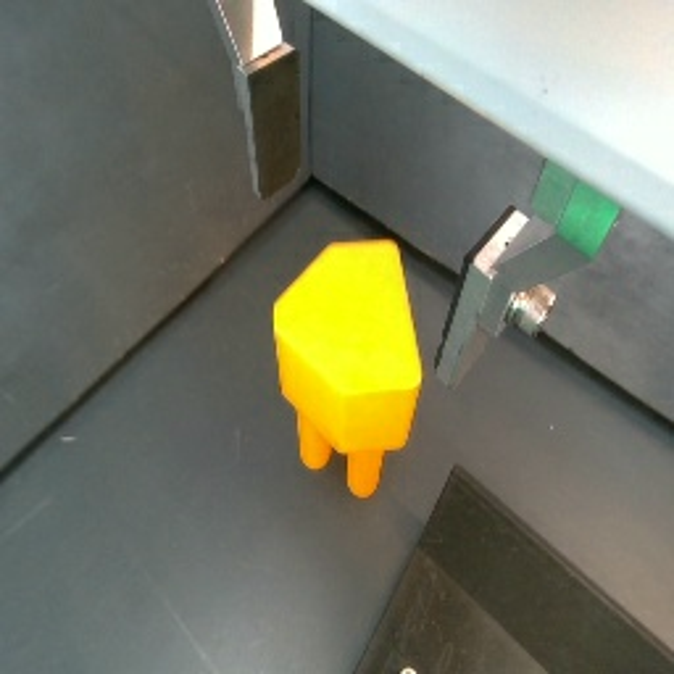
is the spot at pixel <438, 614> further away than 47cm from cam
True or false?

False.

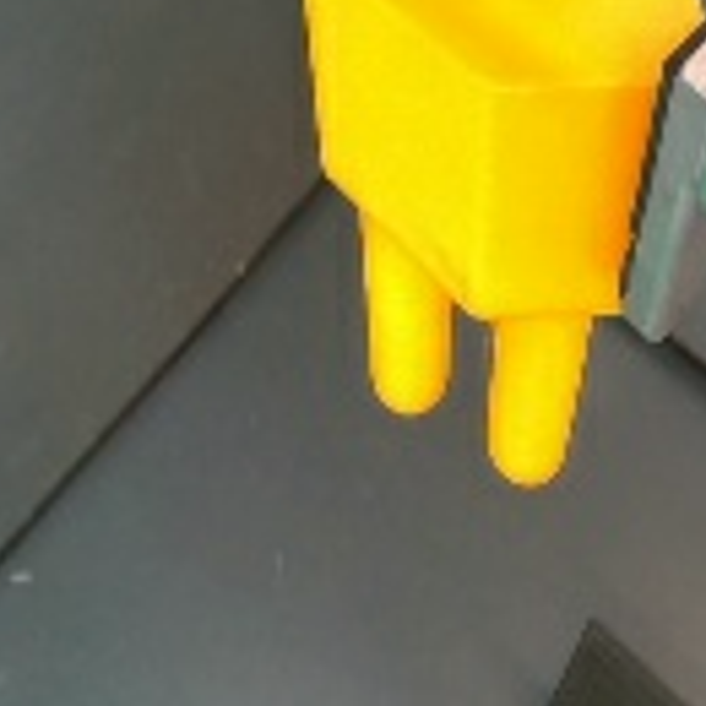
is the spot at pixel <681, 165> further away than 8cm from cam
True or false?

True.

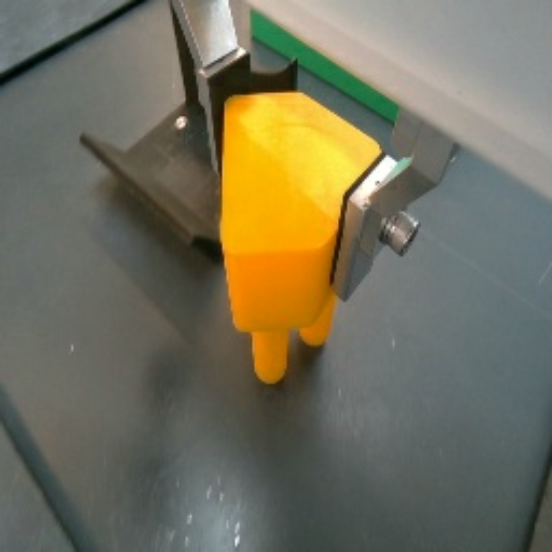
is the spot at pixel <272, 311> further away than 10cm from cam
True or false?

True.

